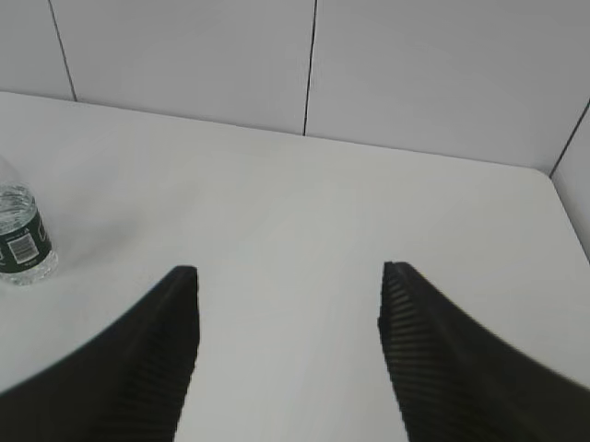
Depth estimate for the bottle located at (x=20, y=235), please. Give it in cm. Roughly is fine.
44 cm
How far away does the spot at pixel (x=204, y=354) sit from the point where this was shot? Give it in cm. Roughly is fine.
43 cm
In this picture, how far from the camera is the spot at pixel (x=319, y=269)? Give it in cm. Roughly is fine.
52 cm
